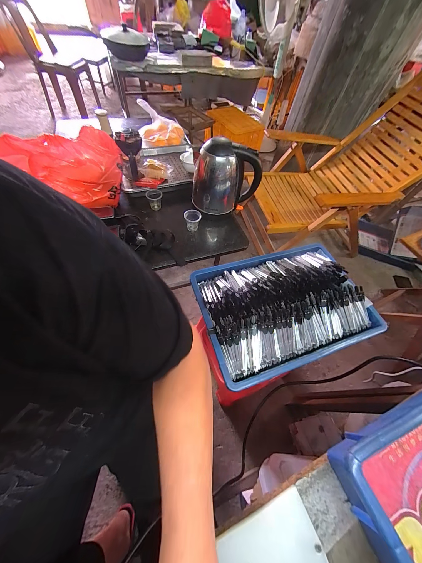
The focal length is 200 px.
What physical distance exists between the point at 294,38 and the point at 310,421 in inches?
92.98

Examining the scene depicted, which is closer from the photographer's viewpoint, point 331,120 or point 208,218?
point 208,218

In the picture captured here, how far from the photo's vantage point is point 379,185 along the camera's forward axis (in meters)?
1.025

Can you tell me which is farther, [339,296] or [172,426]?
[339,296]

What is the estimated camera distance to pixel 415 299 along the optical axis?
3.671 ft

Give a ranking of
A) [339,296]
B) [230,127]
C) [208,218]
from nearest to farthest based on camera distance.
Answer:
1. [339,296]
2. [208,218]
3. [230,127]

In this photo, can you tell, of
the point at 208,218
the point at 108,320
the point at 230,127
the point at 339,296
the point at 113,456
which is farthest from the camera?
the point at 230,127

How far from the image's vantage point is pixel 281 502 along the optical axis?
24.8cm

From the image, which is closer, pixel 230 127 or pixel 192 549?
pixel 192 549

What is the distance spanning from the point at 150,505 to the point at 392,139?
5.050ft

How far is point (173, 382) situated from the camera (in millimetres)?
224

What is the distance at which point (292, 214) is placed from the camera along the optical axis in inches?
40.92

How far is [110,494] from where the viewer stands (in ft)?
2.177

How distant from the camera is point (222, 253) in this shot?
598 millimetres

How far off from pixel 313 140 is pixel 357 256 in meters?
0.742

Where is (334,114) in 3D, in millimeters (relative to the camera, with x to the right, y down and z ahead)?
(652, -887, 1024)

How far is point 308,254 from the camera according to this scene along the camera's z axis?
1.895 ft

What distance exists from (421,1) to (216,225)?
111.4cm

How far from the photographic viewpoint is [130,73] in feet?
4.018

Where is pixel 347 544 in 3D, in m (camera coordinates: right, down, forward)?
(0.158, 0.303, 0.238)

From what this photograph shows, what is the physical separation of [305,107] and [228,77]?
0.775m

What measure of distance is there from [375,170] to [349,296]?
92.8 cm

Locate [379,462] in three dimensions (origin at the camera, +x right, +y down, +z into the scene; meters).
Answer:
(0.226, 0.242, 0.273)
